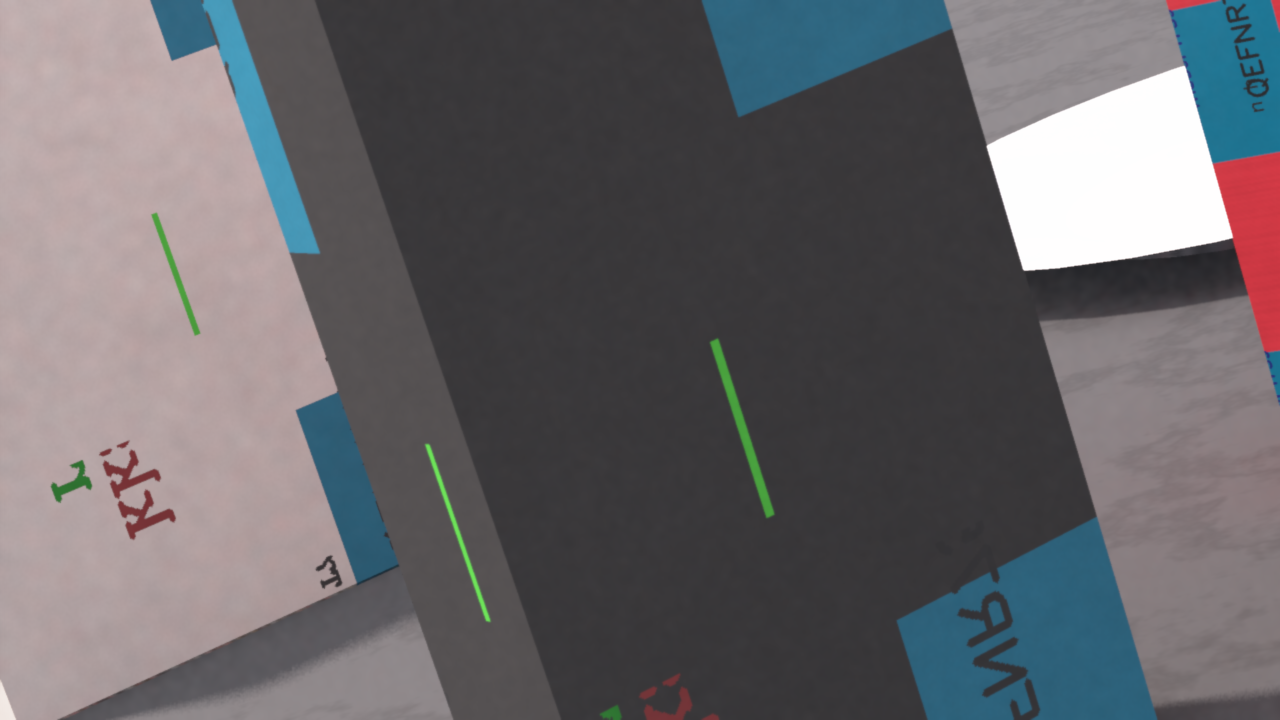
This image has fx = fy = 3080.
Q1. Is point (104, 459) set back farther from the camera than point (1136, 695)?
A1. yep

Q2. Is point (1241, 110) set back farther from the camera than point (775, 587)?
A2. yep

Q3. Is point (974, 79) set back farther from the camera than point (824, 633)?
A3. yep

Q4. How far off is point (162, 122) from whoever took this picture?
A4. Depth: 70.9 centimeters.

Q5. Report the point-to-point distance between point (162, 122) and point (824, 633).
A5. Estimated: 30.4 centimeters.

